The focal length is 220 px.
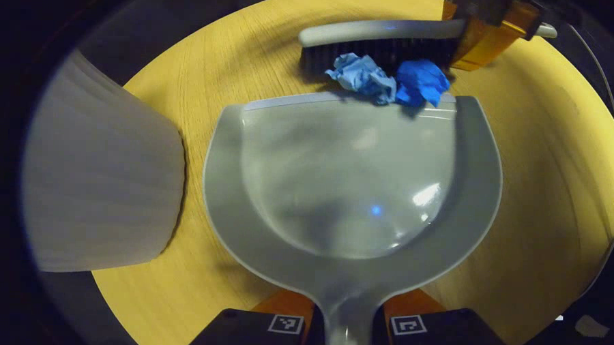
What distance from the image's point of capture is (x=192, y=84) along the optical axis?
7.82 inches

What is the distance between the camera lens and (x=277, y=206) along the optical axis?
0.476 feet

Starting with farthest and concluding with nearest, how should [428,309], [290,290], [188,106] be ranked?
1. [188,106]
2. [290,290]
3. [428,309]

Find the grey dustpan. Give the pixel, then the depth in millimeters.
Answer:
[348,182], 139 millimeters

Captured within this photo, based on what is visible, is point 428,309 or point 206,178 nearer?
point 428,309

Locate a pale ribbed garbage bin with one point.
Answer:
(101, 174)

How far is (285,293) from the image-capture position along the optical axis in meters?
0.100

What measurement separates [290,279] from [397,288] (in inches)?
2.21

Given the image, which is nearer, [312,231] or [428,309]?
[428,309]

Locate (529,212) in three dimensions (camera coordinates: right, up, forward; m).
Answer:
(0.184, -0.033, 0.108)

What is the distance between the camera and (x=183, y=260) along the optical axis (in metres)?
0.166

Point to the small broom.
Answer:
[389, 35]

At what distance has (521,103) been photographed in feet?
0.397

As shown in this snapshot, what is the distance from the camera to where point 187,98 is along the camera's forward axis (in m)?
0.195

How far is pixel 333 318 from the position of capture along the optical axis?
0.268ft

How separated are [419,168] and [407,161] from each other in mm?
10

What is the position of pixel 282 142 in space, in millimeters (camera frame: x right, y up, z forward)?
(-17, 23, 150)

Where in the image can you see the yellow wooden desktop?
[553,169]

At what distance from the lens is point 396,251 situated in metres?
0.120

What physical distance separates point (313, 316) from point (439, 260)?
76mm

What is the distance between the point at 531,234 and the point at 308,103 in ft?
0.731
